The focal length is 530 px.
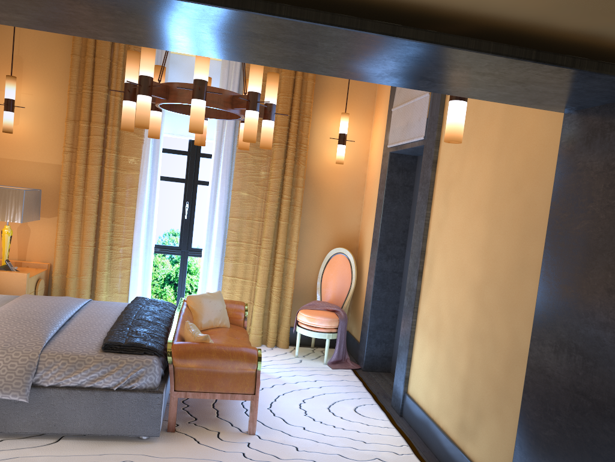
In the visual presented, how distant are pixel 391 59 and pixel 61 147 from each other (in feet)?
14.9

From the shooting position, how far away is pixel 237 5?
1.45 metres

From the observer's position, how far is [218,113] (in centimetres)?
400

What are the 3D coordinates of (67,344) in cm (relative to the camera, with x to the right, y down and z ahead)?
(-152, 65, 338)

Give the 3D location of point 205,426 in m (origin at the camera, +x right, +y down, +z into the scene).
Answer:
(-0.70, 1.26, 3.64)

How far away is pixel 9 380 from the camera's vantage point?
3.08 metres

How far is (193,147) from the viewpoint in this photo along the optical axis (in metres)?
5.80

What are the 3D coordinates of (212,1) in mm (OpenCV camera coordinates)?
(-255, -647, 1433)

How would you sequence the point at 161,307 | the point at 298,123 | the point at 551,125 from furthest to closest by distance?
the point at 298,123 → the point at 161,307 → the point at 551,125

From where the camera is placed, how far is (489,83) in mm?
1919

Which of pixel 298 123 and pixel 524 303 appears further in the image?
pixel 298 123

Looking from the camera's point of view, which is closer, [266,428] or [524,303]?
[524,303]

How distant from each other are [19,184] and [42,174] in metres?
0.25

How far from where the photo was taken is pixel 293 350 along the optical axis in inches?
224

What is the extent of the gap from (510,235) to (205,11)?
85.0 inches

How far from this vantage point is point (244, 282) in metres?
5.67

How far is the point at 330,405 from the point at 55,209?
133 inches

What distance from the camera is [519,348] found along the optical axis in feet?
9.21

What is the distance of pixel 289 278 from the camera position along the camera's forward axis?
18.7 ft

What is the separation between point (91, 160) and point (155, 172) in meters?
0.61

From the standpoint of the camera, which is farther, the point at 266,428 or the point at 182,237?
the point at 182,237

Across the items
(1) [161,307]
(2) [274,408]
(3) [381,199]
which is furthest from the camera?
(3) [381,199]

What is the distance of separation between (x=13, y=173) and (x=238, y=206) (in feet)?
7.34
